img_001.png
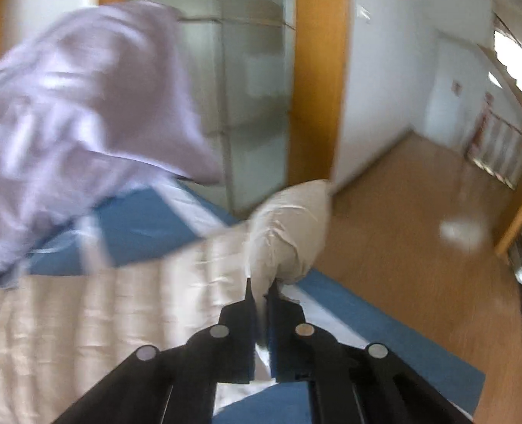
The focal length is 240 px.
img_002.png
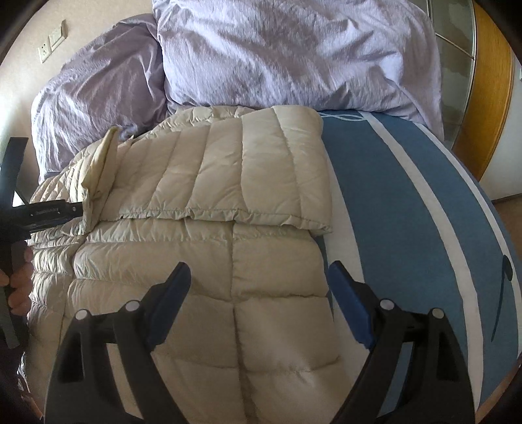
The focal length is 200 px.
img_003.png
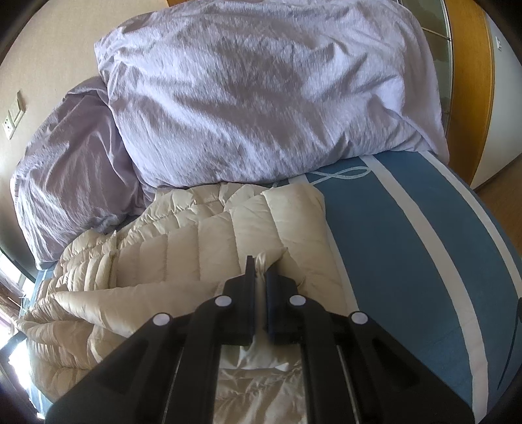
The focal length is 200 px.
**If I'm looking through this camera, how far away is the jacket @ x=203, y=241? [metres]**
From where the picture was taken, the jacket @ x=203, y=241 is about 0.224 m away.

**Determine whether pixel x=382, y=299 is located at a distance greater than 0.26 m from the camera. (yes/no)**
no

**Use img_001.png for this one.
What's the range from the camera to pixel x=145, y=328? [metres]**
Pixel x=145, y=328 sits 0.135 m from the camera.

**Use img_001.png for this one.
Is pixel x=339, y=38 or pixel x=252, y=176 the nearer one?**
Between pixel x=339, y=38 and pixel x=252, y=176, the one more in the foreground is pixel x=339, y=38.

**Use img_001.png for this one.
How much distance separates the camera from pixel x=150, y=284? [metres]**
The camera is separated from pixel x=150, y=284 by 0.166 m.

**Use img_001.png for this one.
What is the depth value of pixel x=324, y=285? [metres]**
The depth at pixel x=324, y=285 is 0.176 m.

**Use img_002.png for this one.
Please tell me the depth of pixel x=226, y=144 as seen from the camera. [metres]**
The distance between the lens and pixel x=226, y=144 is 0.205 m.

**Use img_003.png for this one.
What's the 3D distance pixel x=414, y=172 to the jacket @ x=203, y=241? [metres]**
The distance from pixel x=414, y=172 to the jacket @ x=203, y=241 is 0.322 m.

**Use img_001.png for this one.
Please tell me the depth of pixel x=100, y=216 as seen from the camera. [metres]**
The z-distance from the camera to pixel x=100, y=216 is 0.246 m.

